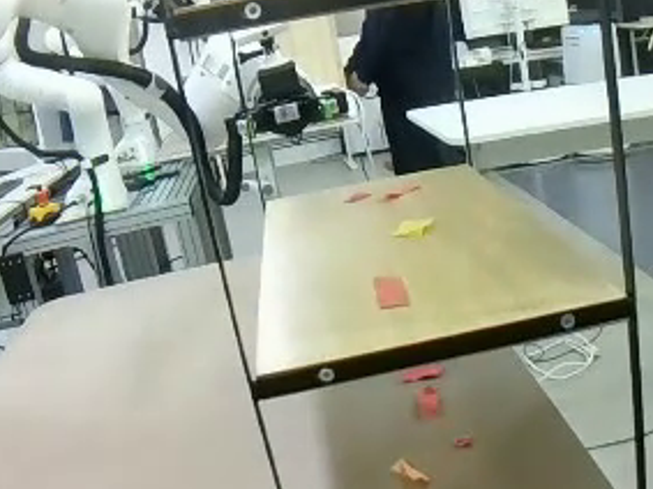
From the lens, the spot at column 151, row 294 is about 1150 mm away.
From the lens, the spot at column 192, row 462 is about 678 mm away.
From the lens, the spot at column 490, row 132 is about 1867 mm away.
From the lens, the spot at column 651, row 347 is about 2566 mm away.
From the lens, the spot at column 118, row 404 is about 816 mm away.
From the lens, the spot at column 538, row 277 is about 473 mm away.
